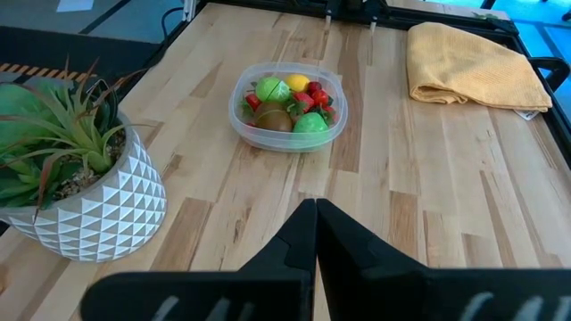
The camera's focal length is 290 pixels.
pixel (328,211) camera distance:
0.093 meters.
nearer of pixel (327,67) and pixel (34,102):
Pixel (34,102).
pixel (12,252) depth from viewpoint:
0.316 meters.
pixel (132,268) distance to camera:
0.311 meters.
